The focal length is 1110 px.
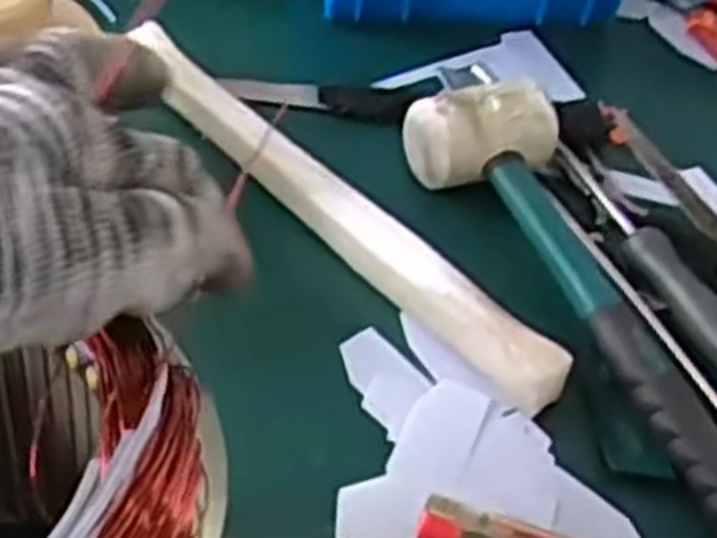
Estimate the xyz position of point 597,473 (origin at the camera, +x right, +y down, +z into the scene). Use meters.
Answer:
(0.101, 0.087, 0.477)

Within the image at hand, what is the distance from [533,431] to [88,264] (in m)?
0.318

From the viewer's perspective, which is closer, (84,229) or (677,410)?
(84,229)

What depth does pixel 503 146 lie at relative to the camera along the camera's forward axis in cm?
57.0

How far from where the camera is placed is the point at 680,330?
1.744ft

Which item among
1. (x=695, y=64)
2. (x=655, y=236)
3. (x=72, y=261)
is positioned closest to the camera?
(x=72, y=261)

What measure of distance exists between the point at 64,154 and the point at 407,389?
0.293 m

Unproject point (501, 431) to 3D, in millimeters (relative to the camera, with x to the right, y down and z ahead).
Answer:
(62, 71, 487)

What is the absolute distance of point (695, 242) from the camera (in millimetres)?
571

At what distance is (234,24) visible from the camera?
75.1 cm

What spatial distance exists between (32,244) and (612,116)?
493 mm

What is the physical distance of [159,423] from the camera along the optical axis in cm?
26.5

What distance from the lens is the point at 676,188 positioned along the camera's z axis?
2.006 ft

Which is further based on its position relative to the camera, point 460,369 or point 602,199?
point 602,199

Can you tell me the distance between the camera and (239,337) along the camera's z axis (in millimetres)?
511

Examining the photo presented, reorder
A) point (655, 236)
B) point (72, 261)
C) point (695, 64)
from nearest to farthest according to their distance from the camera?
point (72, 261), point (655, 236), point (695, 64)

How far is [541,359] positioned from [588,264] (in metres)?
0.078

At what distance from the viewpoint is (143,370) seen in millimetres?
271

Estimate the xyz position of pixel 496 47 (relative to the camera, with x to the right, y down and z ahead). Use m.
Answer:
(0.081, -0.130, 0.673)

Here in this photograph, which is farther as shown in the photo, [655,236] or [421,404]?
[655,236]

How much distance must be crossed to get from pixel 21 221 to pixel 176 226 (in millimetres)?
38

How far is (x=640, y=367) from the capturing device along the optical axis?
1.616ft

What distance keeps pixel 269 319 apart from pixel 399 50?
26.5 centimetres
